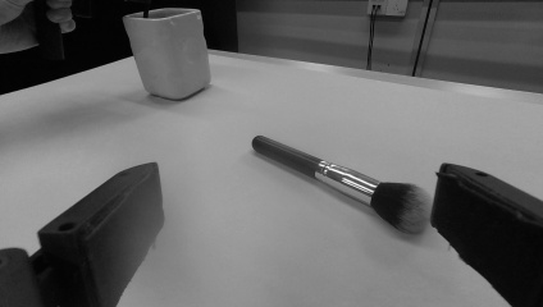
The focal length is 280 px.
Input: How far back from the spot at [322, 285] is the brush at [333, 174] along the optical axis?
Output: 0.060 meters
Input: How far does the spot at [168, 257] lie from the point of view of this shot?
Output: 0.184 meters
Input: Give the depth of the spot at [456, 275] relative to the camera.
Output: 0.162 meters
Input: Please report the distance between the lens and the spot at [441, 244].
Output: 0.179 meters
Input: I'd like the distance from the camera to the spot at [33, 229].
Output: 0.210 meters
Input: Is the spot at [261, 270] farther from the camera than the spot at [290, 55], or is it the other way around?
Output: the spot at [290, 55]
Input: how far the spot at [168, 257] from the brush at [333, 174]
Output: 0.135 meters
